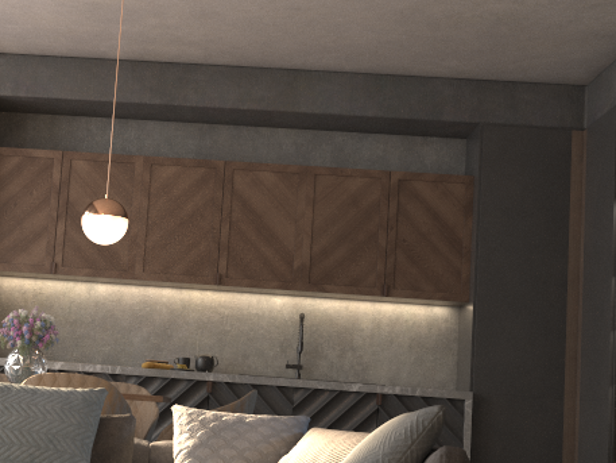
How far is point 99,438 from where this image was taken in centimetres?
423

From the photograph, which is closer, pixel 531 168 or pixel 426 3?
pixel 426 3

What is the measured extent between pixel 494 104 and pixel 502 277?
117 centimetres

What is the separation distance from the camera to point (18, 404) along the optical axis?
4.14 m

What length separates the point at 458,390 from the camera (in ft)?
27.3

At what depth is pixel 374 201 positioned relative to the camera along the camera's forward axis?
8.24 metres

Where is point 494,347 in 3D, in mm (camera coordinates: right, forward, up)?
(1203, 7976, -759)

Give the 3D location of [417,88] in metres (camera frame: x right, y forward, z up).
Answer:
(0.73, 8.22, 0.97)

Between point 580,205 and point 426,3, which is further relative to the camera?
point 580,205

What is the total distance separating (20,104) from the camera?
8.29 m

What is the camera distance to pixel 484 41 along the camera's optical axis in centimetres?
744

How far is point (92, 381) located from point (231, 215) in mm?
3209

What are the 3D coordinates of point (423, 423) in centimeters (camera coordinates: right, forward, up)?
(28, 296, -47)

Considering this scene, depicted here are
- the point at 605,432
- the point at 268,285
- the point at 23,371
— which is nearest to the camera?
the point at 23,371

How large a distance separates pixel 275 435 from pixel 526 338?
13.1 feet

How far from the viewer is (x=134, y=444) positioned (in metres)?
4.38

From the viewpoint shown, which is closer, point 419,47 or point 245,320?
point 419,47

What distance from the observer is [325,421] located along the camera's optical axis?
7.78m

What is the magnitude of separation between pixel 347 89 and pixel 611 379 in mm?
2547

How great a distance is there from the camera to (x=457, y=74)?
26.8ft

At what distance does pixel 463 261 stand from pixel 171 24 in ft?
8.33

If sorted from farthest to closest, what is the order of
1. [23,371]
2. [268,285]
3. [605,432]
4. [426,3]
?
[268,285] > [605,432] > [426,3] > [23,371]

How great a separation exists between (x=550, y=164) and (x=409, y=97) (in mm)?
1031
